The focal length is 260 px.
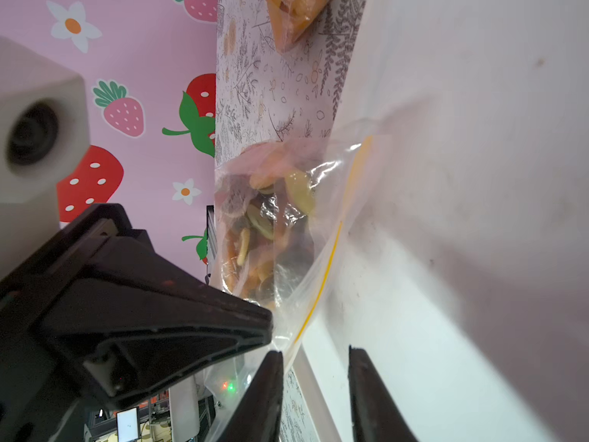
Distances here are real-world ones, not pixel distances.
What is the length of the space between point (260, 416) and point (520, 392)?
0.269 feet

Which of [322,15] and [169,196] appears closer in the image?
[322,15]

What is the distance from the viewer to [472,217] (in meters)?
0.087

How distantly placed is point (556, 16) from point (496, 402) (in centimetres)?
11.2

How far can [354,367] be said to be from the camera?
82mm

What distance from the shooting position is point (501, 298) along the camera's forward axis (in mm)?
81

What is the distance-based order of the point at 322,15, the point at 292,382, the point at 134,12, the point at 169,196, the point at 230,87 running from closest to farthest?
the point at 322,15
the point at 292,382
the point at 230,87
the point at 134,12
the point at 169,196

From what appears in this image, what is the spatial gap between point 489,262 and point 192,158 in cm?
61.6

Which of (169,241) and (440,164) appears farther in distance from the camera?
(169,241)

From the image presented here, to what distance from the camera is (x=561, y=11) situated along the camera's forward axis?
6.2 centimetres

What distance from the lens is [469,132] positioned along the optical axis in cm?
8.6

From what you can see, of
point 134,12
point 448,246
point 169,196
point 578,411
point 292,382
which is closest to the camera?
point 578,411

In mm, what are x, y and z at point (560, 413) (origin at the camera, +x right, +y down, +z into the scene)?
(77, 52, 69)

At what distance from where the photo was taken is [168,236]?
2.222 feet

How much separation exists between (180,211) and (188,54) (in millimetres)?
323

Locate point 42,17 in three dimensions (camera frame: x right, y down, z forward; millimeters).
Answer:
(-379, -286, 418)

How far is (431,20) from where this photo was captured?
9.5 cm

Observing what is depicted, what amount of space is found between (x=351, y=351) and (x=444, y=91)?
95 mm

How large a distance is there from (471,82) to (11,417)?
180 mm

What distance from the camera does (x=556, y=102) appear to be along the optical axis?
0.064 m

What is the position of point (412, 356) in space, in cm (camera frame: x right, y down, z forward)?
(5.5, 5.8, 11.6)

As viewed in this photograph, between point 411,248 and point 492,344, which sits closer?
point 492,344

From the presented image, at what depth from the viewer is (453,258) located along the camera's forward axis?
0.095 m
